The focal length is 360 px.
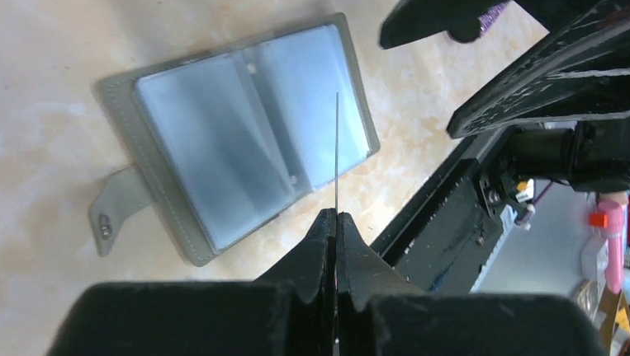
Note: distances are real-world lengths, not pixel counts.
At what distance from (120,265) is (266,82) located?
0.12 metres

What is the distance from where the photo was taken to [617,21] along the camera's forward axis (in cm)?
9.9

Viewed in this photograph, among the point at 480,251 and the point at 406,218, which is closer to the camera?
the point at 406,218

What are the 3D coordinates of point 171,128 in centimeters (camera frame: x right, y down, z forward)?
(-7.1, -2.4, 17.9)

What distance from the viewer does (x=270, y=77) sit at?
212mm

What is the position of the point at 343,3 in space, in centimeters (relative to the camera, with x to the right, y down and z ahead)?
(2.1, -12.8, 25.8)

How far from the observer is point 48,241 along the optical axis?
160mm

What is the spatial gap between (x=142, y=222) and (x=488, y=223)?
367 millimetres

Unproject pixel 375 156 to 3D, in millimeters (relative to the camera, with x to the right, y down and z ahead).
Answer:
(49, -17, 288)

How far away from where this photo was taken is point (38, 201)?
15.7cm

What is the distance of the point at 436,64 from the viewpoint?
1.098 ft

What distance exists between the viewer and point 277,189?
8.63 inches

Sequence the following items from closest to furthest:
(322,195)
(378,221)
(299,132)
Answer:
(299,132)
(322,195)
(378,221)

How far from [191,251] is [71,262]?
5.3cm

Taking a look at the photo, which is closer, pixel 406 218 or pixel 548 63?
pixel 548 63

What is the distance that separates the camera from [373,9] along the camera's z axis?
0.911 ft

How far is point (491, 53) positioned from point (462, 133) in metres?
0.34

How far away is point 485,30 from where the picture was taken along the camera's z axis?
332 millimetres

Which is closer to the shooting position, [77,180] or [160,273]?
[77,180]

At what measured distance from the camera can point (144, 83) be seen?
172 mm

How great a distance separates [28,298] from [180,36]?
139mm

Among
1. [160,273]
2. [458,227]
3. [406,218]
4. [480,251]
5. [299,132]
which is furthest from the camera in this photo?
[480,251]

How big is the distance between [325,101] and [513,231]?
1.176ft
